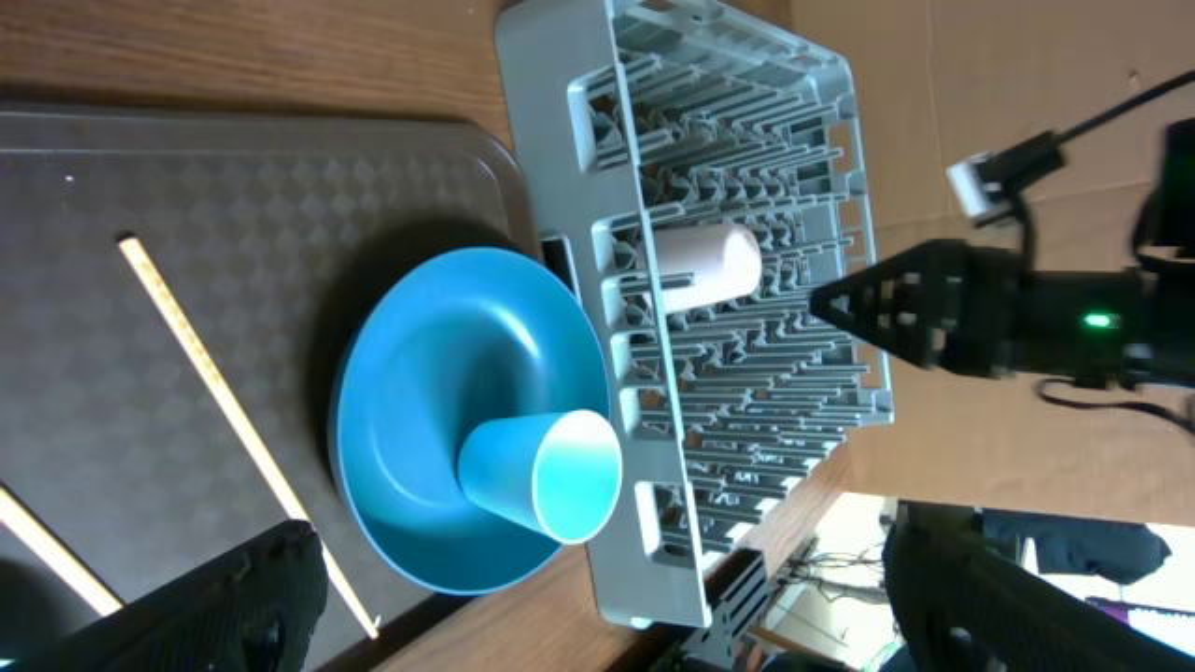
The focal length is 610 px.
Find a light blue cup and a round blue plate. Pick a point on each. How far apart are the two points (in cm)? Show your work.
Light blue cup: at (566, 482), depth ≈ 38.1 cm
Round blue plate: at (475, 351), depth ≈ 40.2 cm
Offset in the image plane ≈ 10.2 cm
Depth offset = 40.2 - 38.1 = 2.1 cm
Straight-line distance = sqrt(offset in the image plane^2 + depth offset^2) = sqrt(10.2^2 + 2.1^2) = 10.4 cm
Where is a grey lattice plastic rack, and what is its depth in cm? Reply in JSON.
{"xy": [686, 155], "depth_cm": 59.8}
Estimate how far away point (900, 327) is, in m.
0.33
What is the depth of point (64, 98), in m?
0.25
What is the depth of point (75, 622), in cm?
24.5
